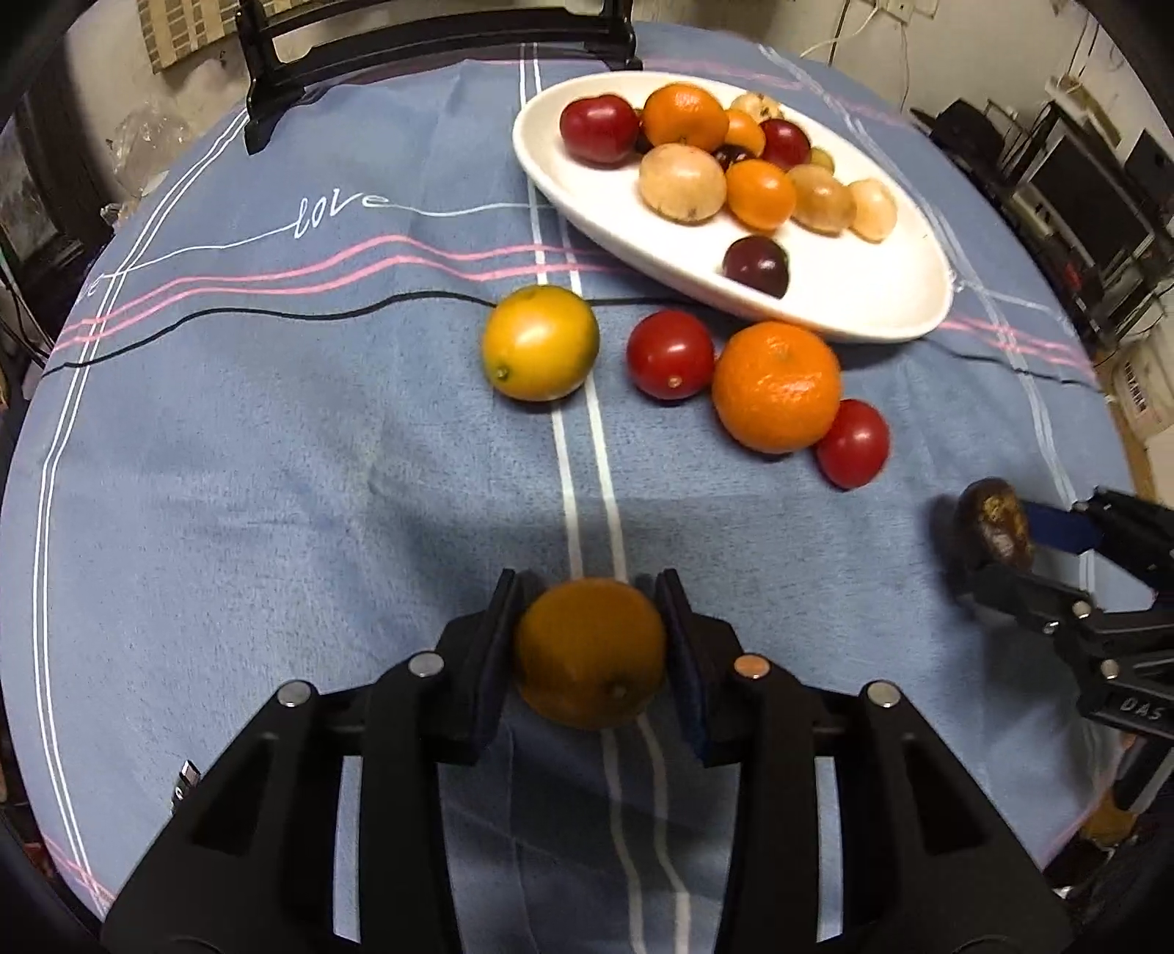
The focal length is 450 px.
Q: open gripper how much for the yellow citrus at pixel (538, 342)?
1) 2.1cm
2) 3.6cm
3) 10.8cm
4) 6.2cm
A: 2) 3.6cm
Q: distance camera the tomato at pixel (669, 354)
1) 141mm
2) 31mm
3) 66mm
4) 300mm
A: 1) 141mm
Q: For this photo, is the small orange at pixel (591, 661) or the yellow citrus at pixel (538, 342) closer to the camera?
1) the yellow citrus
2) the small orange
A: 2) the small orange
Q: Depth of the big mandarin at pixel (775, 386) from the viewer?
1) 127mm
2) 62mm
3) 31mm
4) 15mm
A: 1) 127mm
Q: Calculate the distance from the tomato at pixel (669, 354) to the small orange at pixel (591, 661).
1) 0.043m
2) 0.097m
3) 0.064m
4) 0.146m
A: 2) 0.097m
